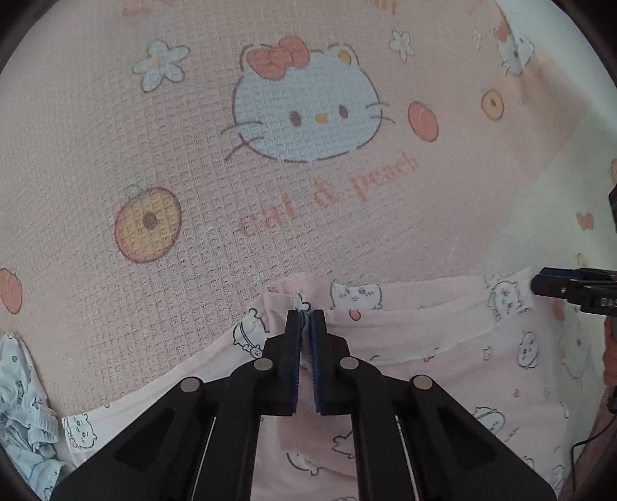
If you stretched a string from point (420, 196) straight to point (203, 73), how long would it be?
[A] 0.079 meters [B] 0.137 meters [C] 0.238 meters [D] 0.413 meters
[C]

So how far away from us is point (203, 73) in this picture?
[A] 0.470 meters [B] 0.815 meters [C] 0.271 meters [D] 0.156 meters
[D]

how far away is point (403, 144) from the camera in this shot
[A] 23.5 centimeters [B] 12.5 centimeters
[A]

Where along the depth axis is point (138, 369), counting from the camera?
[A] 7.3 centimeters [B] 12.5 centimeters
[B]

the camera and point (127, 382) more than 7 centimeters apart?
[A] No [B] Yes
[B]

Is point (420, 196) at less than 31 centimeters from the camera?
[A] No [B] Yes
[B]

